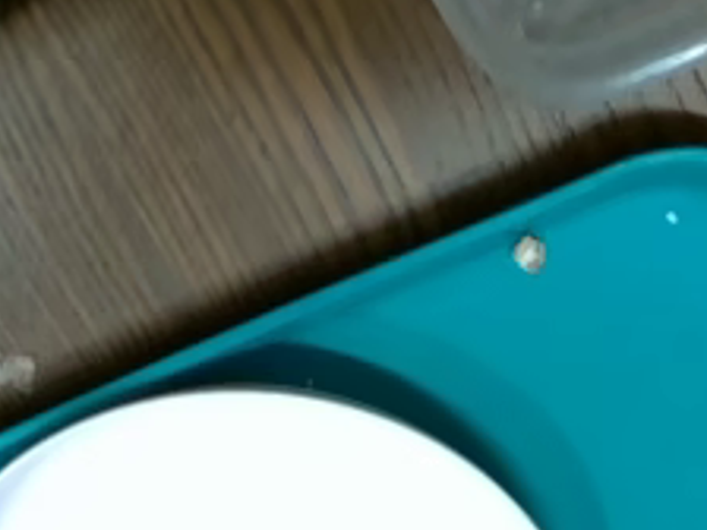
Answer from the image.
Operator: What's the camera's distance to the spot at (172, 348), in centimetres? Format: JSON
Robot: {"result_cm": 28}
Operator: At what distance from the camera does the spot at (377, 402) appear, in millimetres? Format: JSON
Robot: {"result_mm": 284}
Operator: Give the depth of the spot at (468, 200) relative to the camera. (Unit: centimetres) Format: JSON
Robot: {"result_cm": 27}
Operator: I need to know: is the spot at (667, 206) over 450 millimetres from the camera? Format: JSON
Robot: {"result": false}
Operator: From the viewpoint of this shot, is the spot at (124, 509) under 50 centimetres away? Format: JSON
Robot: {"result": true}
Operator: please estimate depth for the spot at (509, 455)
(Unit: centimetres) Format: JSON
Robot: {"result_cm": 29}
